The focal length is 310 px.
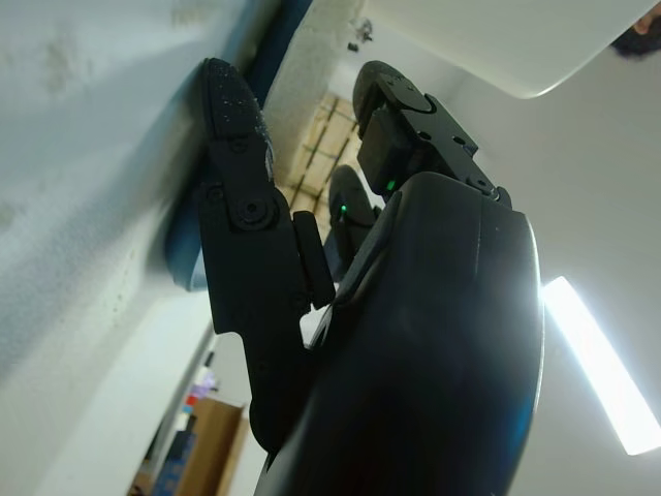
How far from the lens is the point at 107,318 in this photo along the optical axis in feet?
0.350

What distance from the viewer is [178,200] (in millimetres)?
121

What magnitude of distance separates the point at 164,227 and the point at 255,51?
7.7cm

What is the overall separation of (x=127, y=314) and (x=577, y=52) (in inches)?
10.31

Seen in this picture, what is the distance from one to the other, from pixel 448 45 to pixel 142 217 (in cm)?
19.9

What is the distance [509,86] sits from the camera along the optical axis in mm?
196

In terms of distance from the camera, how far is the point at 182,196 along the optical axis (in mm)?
123

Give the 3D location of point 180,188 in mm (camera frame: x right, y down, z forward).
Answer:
(-53, -21, 118)

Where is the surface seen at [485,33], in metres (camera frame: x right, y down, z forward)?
(0.096, -0.120, 0.176)

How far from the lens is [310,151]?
155.53 inches

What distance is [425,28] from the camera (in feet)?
0.611

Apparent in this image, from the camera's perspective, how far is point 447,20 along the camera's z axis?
0.178 m

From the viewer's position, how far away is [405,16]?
0.602ft

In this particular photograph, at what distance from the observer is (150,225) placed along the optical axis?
4.20 inches

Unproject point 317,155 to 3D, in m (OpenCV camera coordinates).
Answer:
(-0.015, -1.117, 3.975)
